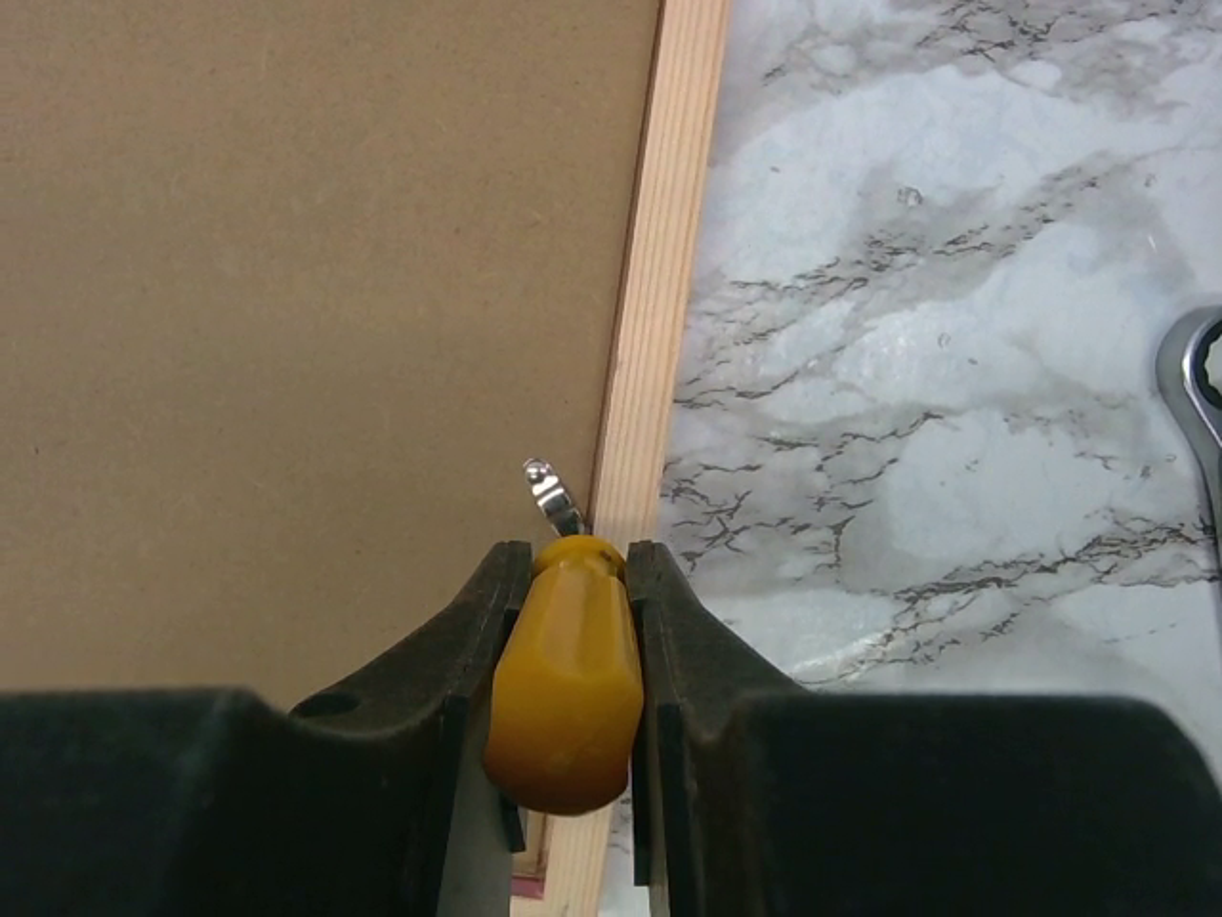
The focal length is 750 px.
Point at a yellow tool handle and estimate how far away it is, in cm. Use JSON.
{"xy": [566, 669], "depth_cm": 8.4}
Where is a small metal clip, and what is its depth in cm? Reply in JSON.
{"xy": [548, 491], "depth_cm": 19.8}
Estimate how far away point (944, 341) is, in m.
0.204
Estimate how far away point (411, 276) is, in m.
0.191
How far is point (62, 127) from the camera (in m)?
0.185
